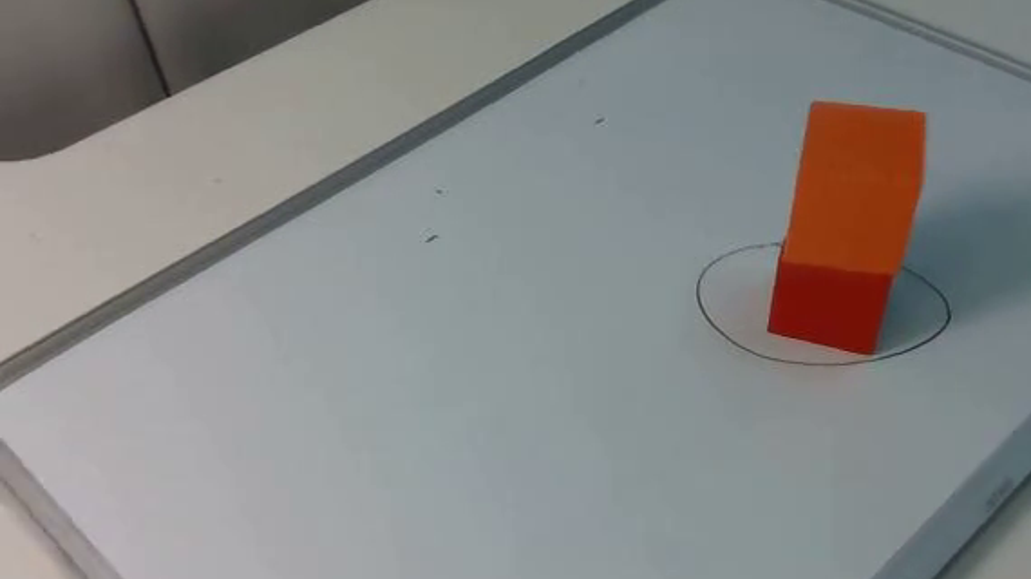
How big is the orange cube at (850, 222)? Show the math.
Physical size ≈ 10.9 cm
Edges: (825, 343), (874, 108)
Size in the image = √((874 - 825)² + (343 - 108)²) = 240 px
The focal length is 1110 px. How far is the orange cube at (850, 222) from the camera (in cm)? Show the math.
Depth = focal length × physical size / size in the image = 1110 × 10.9 / 240 = 50.4 cm
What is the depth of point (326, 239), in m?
0.605
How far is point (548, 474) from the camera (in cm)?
48.8
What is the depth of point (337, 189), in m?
0.637
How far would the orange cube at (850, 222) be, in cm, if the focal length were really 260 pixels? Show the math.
Depth = focal length × physical size / size in the image = 260 × 10.9 / 240 = 11.8 cm
